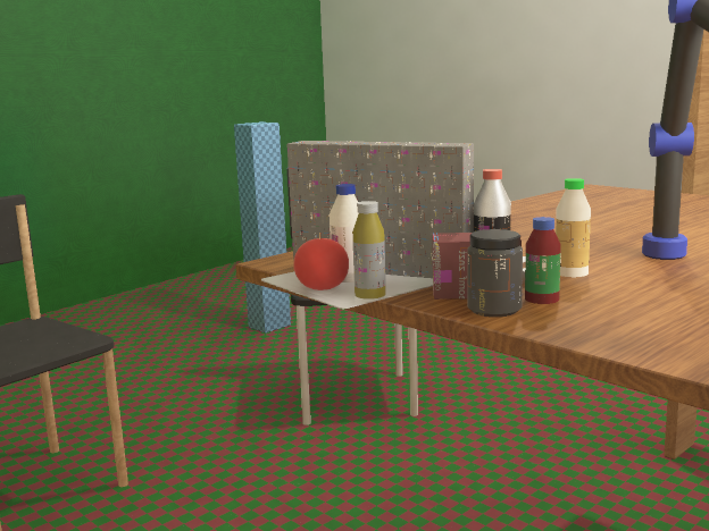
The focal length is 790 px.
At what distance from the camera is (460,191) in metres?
1.191

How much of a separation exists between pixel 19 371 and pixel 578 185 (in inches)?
61.60

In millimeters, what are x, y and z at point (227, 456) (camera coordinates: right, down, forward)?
(-405, 614, 2567)

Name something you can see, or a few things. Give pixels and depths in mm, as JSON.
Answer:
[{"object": "bottle", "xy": [542, 263], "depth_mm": 1083}, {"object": "jar", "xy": [494, 272], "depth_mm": 1027}, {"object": "box", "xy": [392, 178], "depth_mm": 1235}]

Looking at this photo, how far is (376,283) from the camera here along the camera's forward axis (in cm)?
114.5

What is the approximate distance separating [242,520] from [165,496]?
285mm

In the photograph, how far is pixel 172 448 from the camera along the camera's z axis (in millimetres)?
2641

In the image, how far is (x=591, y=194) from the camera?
198.9cm

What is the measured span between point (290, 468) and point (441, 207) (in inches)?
58.70

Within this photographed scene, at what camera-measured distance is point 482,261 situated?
3.381 feet

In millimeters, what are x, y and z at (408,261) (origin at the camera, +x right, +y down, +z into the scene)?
(86, -6, 1257)

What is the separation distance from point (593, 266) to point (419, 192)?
323 mm

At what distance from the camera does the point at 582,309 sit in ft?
3.500

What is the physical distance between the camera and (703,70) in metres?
2.123

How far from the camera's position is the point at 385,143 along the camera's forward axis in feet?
4.117
